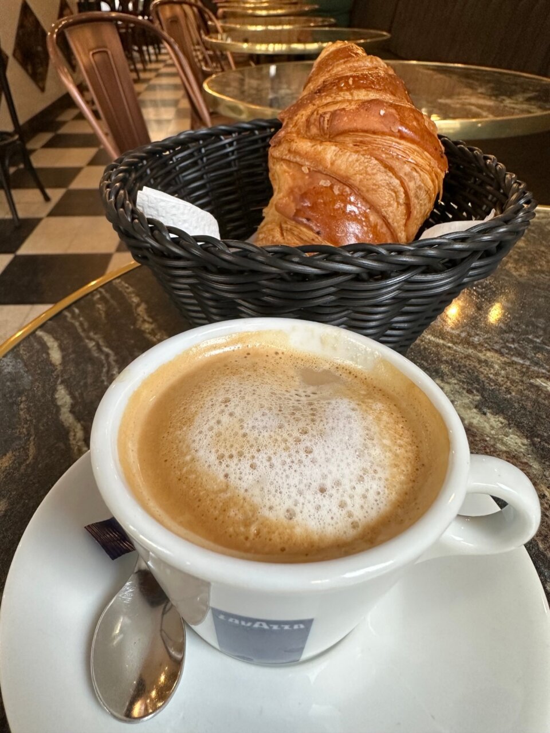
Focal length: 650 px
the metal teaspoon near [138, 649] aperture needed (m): 0.03
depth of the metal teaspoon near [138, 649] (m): 0.20
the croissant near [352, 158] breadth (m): 0.09
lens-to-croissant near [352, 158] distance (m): 0.32
